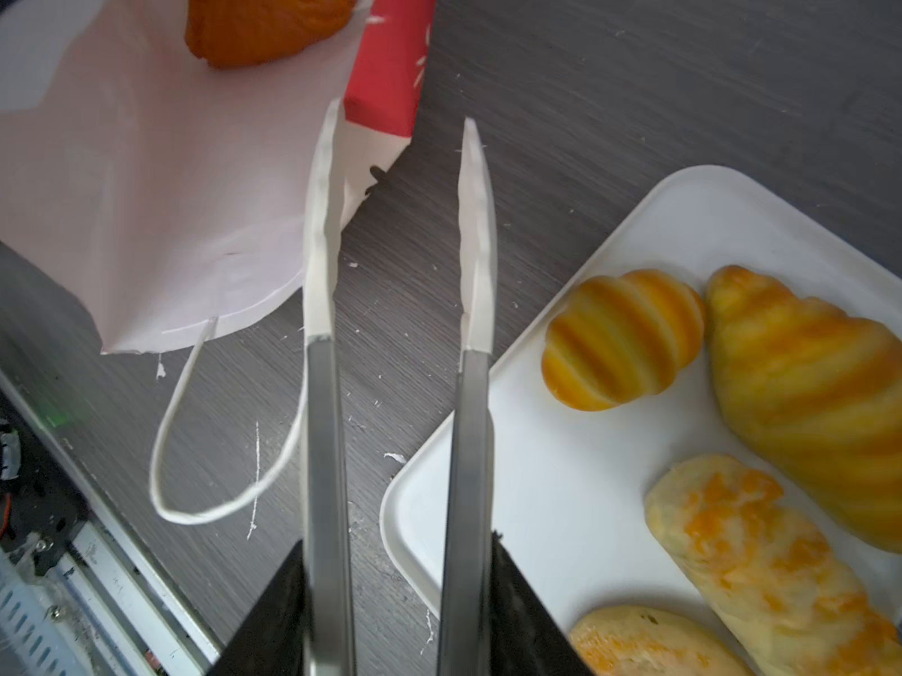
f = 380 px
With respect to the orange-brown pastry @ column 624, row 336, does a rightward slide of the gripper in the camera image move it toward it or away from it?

toward it

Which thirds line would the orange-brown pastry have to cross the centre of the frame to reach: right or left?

left

